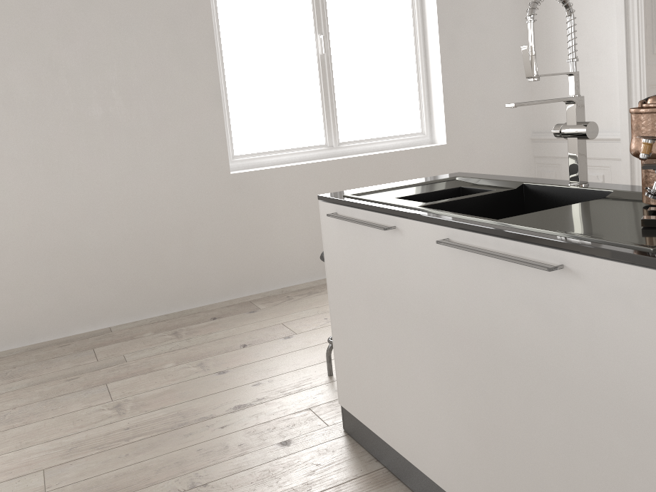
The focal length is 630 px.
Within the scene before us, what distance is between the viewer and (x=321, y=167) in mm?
4383

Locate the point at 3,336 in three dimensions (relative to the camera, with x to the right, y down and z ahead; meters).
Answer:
(-1.86, 0.52, 3.65)

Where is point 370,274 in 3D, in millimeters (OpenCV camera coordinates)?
(133, 87, 1990)

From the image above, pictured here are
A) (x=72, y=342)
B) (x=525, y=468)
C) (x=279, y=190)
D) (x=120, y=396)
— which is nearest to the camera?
(x=525, y=468)

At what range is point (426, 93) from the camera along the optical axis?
191 inches

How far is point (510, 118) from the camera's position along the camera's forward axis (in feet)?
16.6

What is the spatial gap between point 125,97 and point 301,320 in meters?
1.70

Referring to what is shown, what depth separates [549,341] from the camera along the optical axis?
1341mm

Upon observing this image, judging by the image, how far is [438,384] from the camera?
1.76 m

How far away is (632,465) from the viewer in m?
1.21

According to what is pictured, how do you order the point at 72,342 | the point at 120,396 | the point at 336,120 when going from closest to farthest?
the point at 120,396, the point at 72,342, the point at 336,120

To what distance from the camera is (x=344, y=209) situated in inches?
81.5

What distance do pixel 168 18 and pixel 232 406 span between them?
2.39 metres

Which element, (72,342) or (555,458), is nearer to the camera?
(555,458)

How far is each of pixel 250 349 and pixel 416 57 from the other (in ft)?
8.90

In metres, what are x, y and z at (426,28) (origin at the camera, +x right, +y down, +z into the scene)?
(0.76, -1.69, 4.77)

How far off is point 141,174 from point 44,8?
3.58 ft

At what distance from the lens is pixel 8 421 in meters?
2.75

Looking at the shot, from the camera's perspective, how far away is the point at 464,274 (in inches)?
61.2

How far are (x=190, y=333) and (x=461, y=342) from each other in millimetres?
2313

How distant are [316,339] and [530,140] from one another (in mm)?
2878

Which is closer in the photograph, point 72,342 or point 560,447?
point 560,447

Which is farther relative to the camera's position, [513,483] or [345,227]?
[345,227]
